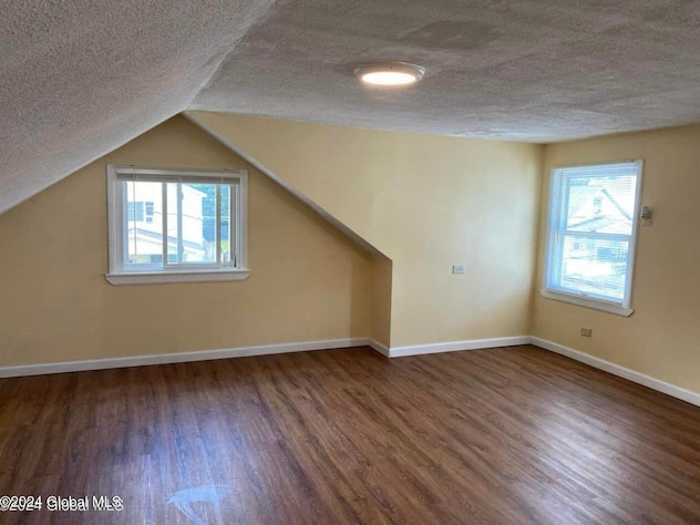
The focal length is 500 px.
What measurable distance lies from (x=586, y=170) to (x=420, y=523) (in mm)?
3909

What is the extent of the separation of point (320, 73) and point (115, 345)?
10.7 feet

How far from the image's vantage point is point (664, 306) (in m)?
4.28

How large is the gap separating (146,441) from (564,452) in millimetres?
2691

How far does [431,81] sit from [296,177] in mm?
1932

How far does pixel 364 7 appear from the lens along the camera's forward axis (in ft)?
5.73

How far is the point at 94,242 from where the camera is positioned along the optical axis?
4427 millimetres

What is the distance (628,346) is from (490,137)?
236 cm

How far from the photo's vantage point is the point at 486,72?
2532 millimetres

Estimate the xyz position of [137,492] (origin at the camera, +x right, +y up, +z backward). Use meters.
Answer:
(-1.13, -1.22, -2.67)

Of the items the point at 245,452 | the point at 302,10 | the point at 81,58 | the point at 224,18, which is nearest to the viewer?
the point at 81,58

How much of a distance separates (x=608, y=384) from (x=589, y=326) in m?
0.70

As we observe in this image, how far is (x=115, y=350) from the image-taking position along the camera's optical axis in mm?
4583

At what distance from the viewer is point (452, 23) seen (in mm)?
1878

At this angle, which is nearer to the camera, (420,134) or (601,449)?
(601,449)

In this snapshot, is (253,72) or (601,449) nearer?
(253,72)

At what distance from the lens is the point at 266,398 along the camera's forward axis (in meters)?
3.98

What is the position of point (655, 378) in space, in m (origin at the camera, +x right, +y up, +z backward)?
(2.66, -1.01, -4.38)

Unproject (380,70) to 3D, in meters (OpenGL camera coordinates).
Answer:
(0.15, 0.94, -2.47)

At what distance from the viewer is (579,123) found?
400 cm

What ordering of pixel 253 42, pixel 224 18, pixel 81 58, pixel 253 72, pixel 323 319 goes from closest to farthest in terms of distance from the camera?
pixel 81 58, pixel 224 18, pixel 253 42, pixel 253 72, pixel 323 319

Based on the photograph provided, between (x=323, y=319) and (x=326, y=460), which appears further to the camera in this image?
(x=323, y=319)

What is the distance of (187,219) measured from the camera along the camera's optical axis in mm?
4734
